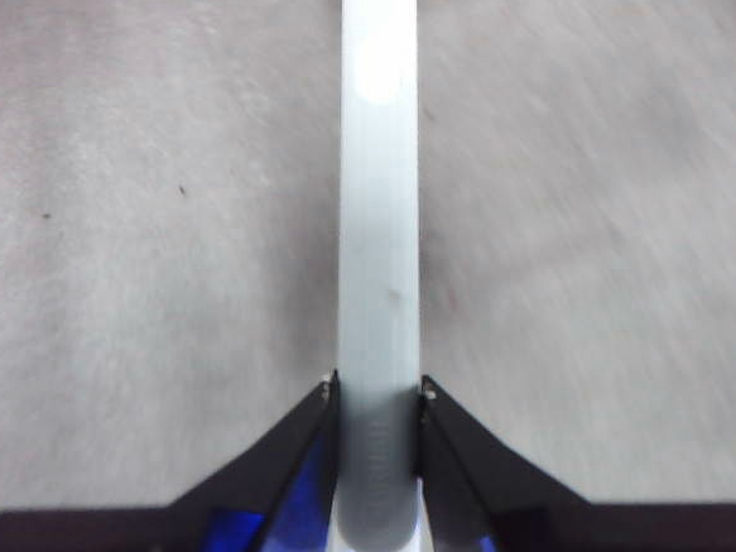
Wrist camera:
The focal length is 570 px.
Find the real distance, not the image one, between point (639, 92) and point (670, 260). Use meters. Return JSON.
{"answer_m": 0.106}

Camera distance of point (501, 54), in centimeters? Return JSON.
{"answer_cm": 35.1}

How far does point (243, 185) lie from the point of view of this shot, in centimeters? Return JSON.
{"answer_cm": 32.5}

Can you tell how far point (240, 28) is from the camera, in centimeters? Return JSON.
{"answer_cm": 36.1}

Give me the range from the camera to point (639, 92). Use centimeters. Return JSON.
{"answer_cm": 33.9}

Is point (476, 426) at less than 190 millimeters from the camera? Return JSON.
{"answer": true}

